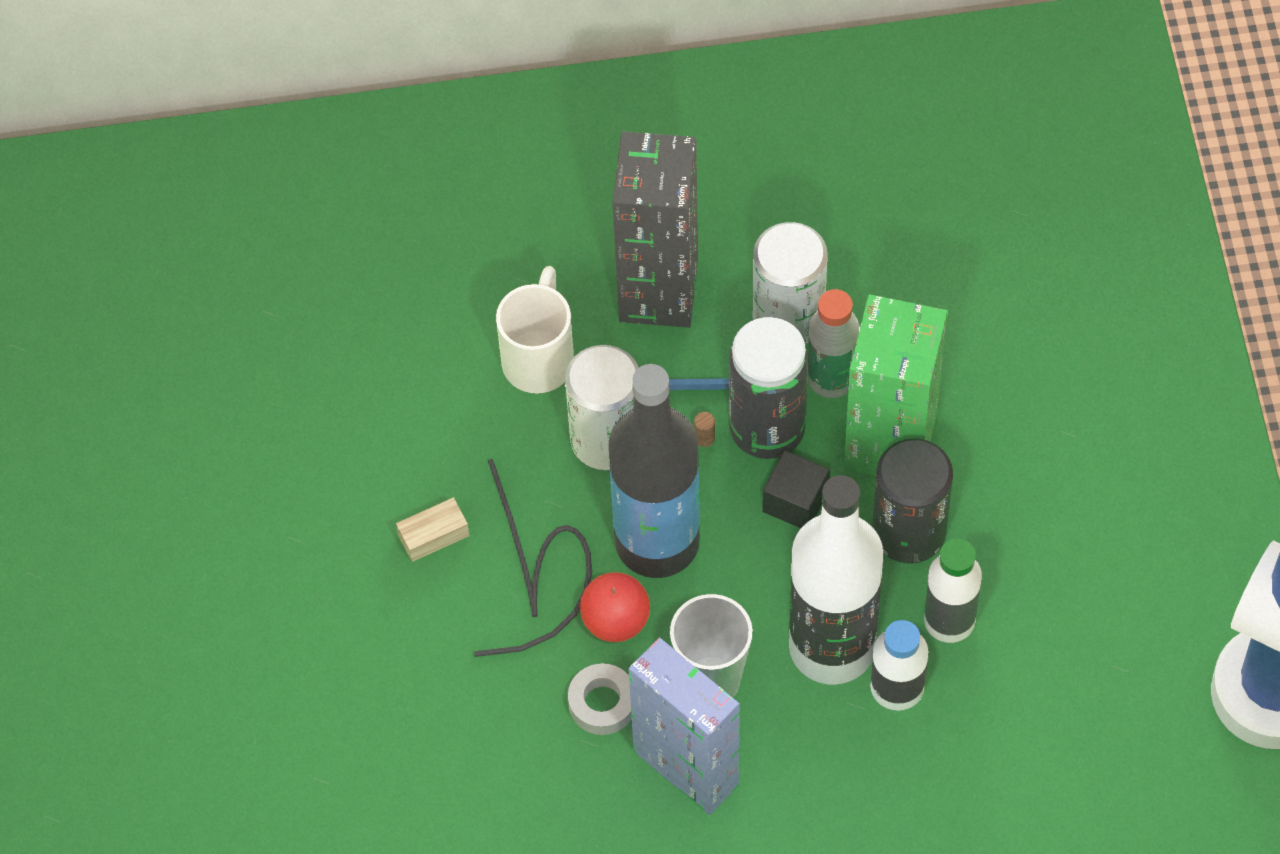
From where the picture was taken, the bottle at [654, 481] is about 3.09 m away.
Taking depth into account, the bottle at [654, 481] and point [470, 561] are 0.25 m apart.
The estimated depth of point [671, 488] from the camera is 3.11 m.
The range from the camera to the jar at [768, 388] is 3.19 m.
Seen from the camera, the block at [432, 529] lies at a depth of 3.26 m.
